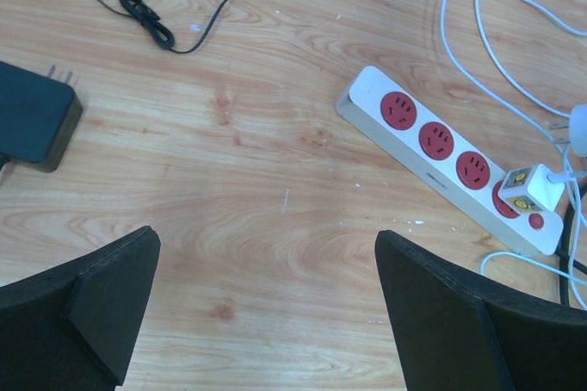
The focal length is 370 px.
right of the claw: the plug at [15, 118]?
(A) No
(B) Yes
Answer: A
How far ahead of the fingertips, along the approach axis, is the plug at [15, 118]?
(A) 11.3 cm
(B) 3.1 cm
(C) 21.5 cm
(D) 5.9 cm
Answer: A
